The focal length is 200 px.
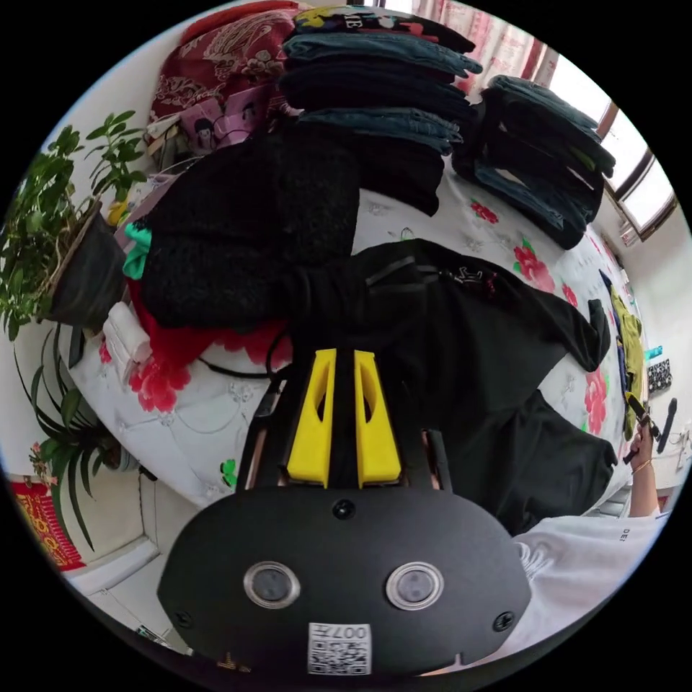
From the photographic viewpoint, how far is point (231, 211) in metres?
0.162

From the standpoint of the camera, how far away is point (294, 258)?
19.6cm

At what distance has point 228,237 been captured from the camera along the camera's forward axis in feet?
0.550

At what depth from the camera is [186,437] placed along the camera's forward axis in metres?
0.204

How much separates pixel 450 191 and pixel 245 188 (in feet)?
1.597

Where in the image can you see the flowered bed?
[194,411]

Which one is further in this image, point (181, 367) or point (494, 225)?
point (494, 225)

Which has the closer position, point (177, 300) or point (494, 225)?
point (177, 300)

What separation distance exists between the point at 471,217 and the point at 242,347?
1.746 ft

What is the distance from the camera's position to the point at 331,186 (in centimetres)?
21.3

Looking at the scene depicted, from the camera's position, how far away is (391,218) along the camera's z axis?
32.0 cm

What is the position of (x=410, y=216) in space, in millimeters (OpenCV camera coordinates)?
(120, -259, 328)

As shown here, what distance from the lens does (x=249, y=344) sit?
0.807ft

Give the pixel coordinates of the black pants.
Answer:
(461, 339)

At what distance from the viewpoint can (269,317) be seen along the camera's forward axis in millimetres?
205

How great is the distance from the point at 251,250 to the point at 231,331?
120mm

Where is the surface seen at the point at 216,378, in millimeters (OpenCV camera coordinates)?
(-173, 35, 232)

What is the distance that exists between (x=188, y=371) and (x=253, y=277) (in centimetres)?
17.2
